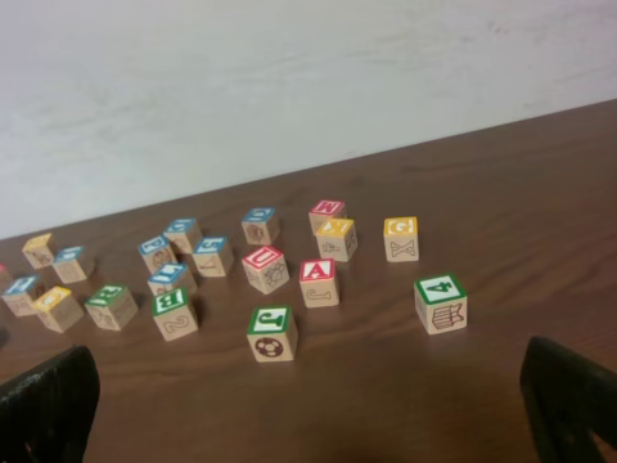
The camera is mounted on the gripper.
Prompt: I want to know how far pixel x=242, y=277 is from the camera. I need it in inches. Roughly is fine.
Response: 17

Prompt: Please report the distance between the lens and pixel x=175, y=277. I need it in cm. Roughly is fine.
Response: 39

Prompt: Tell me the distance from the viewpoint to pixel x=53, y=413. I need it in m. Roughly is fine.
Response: 0.08

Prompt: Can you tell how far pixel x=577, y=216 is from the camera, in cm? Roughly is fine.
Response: 40

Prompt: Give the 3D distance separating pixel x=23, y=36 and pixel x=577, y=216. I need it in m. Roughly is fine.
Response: 0.66

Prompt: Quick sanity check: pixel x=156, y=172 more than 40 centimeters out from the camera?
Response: yep

